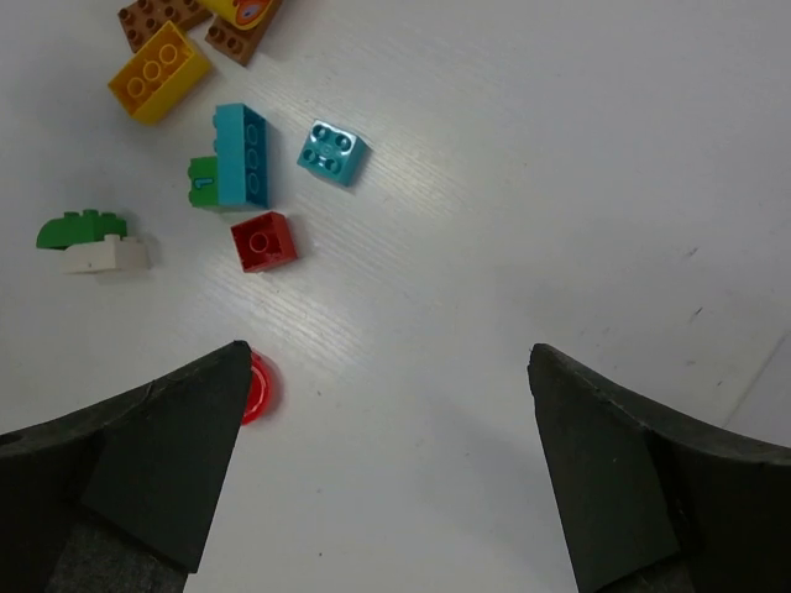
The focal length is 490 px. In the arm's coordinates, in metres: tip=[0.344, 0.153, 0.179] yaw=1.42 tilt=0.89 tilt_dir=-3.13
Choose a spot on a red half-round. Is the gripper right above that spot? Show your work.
Red half-round: at (261, 387)
Going straight down, the gripper lands at: (450, 322)
Gap right in the picture ~ -0.127 m
Gap up in the picture ~ -0.046 m
Picture right, in the arm's axes = (cos(yaw), sin(yaw)) = (cos(1.42), sin(1.42)) = (0.150, 0.989)
Picture up, in the arm's axes = (-sin(yaw), cos(yaw)) = (-0.989, 0.150)
Move = gap right * picture right + gap up * picture up = -0.127 * (0.150, 0.989) + (-0.046) * (-0.989, 0.150) = (0.026, -0.133) m
Goal = tip + move = (0.344, 0.153) + (0.026, -0.133) = (0.370, 0.020) m
Distance to move = sqrt(0.026**2 + (-0.133)**2) = 0.136 m
Lined up (within 0.02 m)? 0.136 >= 0.02, so no
